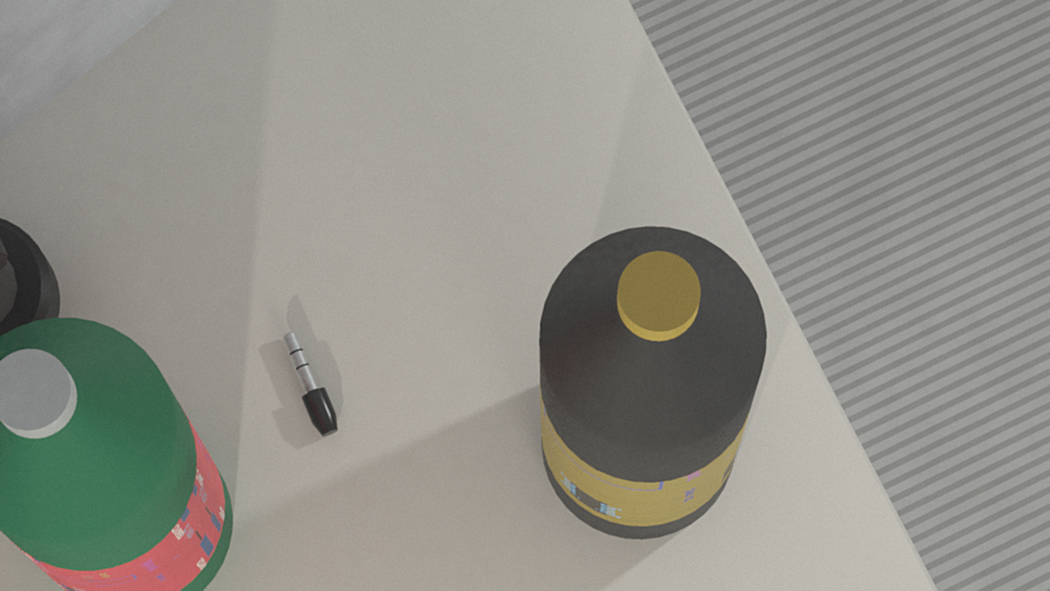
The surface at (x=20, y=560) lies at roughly 1.5 m from the camera.
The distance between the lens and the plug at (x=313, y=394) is 1.5 m.
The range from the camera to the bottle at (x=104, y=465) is 1.2 m.
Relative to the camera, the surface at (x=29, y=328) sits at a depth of 1.3 m.
